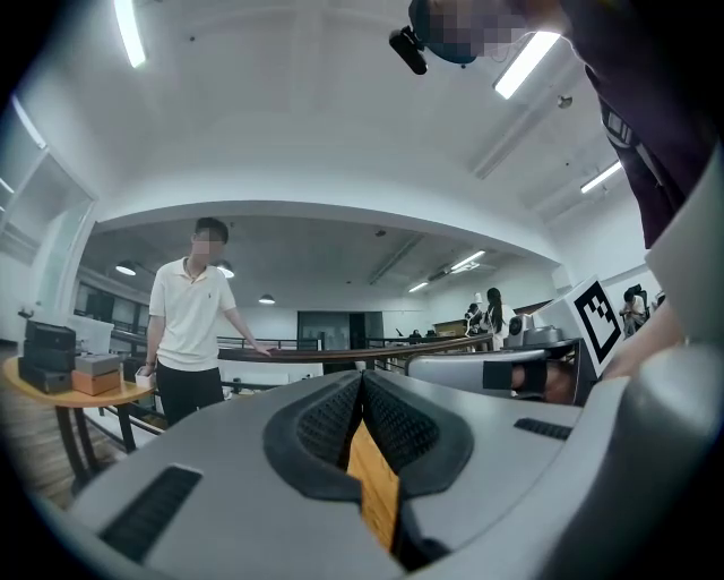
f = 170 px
What's the depth of the spot at column 515, row 210 in this frame? No need to be exact. Answer: Somewhere near 2.5m.
What's the depth of the spot at column 367, row 197 in this frame? No need to be exact. Answer: Somewhere near 1.5m.
What's the depth of the spot at column 372, row 204 in this frame? No need to be exact. Answer: Somewhere near 1.5m.
What's the depth of the spot at column 493, row 223 in this frame? No need to be exact. Answer: Somewhere near 2.0m.
